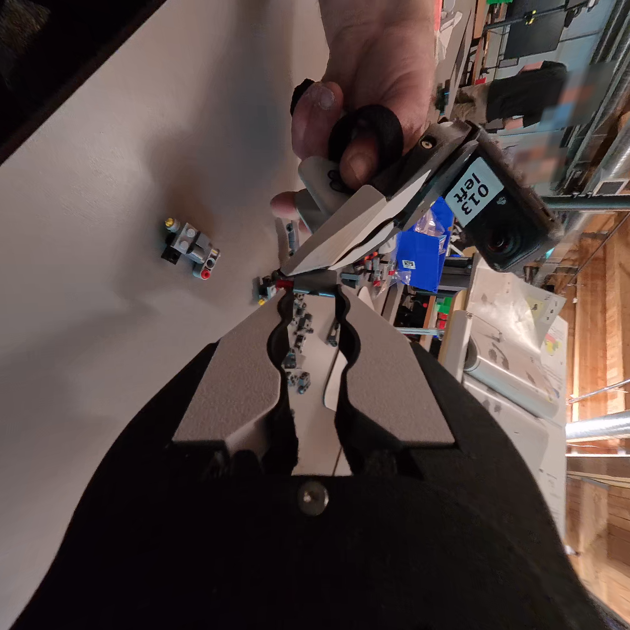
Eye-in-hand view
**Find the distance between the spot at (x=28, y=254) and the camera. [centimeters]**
Its depth is about 10.6 cm.

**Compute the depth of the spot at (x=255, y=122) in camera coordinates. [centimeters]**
Roughly 19.7 cm.

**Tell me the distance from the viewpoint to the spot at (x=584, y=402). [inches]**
Around 177.4 in.

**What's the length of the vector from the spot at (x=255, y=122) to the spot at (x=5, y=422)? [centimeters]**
Close to 22.3 cm.

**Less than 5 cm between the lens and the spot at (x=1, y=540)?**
no

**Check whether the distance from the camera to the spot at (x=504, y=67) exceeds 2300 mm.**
yes

